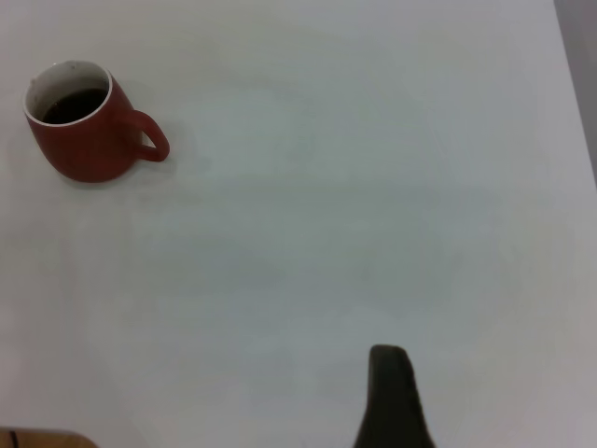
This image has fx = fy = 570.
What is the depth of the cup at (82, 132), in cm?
53.7
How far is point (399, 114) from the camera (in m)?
0.609
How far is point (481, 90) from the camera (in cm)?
62.5
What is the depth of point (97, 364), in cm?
47.9
